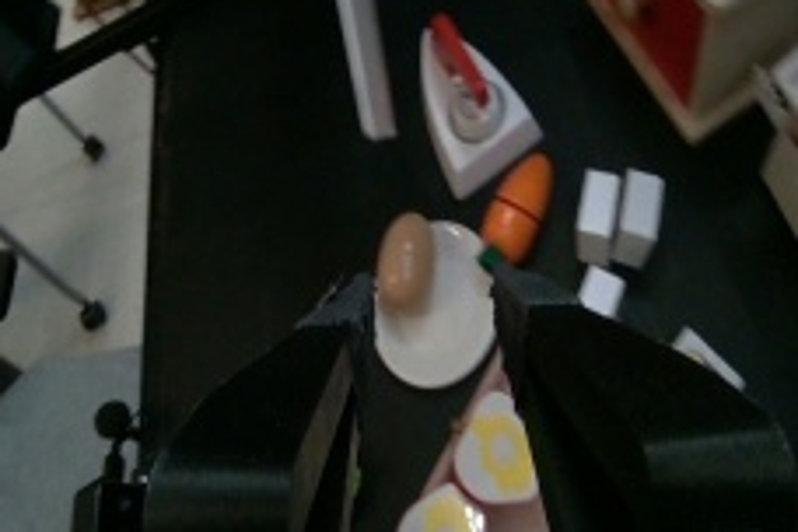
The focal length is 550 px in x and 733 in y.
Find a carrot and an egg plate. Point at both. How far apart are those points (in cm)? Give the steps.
Carrot: pixel (519, 204), depth ≈ 39.3 cm
Egg plate: pixel (435, 341), depth ≈ 40.7 cm
Offset in the image plane ≈ 9.6 cm
Depth offset = 40.7 − 39.3 = 1.4 cm
Total distance = √(offset in the image plane² + depth offset²) = √(9.6² + 1.4²) = 9.7 cm
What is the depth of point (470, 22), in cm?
51.1
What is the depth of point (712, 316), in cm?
35.4
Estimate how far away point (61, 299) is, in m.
1.829
